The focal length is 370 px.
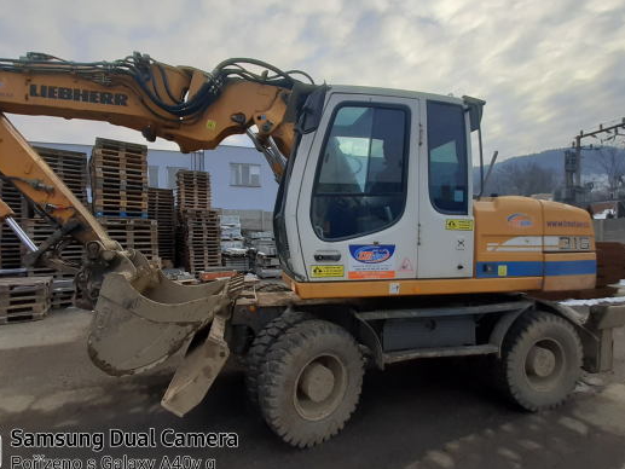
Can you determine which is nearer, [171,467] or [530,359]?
[171,467]

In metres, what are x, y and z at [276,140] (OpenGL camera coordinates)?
(-0.40, 1.02, -4.02)

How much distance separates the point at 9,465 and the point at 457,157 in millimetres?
4926

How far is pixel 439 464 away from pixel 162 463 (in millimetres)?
2363

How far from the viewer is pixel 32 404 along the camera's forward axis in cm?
397

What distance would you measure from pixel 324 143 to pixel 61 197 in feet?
9.03

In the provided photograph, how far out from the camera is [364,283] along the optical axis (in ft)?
11.4

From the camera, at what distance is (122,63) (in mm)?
3651

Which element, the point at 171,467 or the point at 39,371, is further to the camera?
the point at 39,371

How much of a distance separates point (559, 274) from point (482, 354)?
1202 mm

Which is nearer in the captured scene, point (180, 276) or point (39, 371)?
point (39, 371)

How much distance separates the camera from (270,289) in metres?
4.70

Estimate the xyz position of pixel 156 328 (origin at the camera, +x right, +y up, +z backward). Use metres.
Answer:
(-1.35, -0.81, -3.12)

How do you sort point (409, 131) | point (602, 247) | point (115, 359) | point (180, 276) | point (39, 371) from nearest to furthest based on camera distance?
point (115, 359) < point (409, 131) < point (39, 371) < point (602, 247) < point (180, 276)

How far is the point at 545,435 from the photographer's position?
3654mm

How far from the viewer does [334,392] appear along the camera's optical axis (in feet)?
11.6

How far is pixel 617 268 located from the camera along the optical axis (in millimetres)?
7953

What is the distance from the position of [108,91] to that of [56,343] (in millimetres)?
4500

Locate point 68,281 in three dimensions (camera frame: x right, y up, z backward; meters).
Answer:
(-5.65, -1.08, -8.31)

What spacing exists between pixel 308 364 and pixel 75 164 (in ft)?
29.2

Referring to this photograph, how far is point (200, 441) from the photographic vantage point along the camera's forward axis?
3349 mm

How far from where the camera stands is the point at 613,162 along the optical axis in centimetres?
3125

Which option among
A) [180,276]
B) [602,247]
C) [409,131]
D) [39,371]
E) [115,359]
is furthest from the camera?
[180,276]
